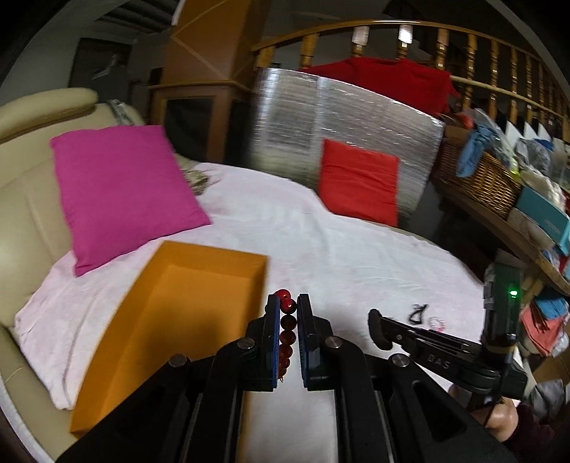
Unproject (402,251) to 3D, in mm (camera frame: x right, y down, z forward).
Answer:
(377, 21, 632)

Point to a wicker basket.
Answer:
[480, 177]

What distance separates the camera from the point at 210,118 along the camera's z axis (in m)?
0.803

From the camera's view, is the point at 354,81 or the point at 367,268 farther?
the point at 354,81

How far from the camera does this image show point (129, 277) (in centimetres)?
34.2

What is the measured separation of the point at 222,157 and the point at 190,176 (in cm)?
37.1

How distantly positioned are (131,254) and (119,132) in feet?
1.059

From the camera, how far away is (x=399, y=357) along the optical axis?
64mm

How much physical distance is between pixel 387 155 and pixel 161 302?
3.687ft

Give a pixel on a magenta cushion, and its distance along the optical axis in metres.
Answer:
(124,188), 0.380 metres

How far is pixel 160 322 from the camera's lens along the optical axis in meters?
0.280

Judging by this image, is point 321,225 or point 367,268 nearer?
point 367,268

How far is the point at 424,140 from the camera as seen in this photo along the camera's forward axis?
873 mm

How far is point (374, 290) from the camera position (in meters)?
0.435

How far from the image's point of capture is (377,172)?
3.077ft

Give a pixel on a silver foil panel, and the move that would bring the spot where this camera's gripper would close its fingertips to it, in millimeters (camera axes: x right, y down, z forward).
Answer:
(320, 120), offset (179, -644, 813)

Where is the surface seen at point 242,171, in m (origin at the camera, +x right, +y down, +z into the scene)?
(-0.155, -0.274, 0.773)

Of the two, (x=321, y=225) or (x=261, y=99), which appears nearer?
(x=321, y=225)

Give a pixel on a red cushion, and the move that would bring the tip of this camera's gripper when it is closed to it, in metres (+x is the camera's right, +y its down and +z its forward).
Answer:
[358,181], offset (0.333, -0.319, 0.791)

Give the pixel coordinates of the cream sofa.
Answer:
[21, 199]

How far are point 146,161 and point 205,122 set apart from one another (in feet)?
1.668

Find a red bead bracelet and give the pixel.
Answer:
(286, 322)

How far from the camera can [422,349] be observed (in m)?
0.133
